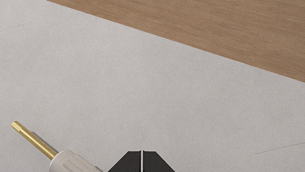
### i need the depth for the screwdriver at (x=64, y=163)
A) 32 centimeters B) 22 centimeters C) 15 centimeters
C

### How far does the camera sit from pixel (x=255, y=48)?
A) 251 centimeters B) 161 centimeters C) 103 centimeters
C

### Depth estimate for pixel (x=250, y=128), please.
A) 8 centimeters B) 28 centimeters C) 52 centimeters D) 16 centimeters
D

### Please report the distance between the lens and pixel (x=262, y=70).
A) 3 centimeters B) 17 centimeters C) 6 centimeters D) 10 centimeters
B

### For the log: distance between the screwdriver at (x=64, y=163) and pixel (x=259, y=134)?
A) 6 centimeters B) 12 centimeters C) 25 centimeters D) 51 centimeters
B

### Compute the depth of pixel (x=287, y=66) in camera coordinates.
A) 61 centimeters B) 97 centimeters
B

### depth from camera for pixel (x=23, y=100)
A) 40 centimeters B) 19 centimeters
B

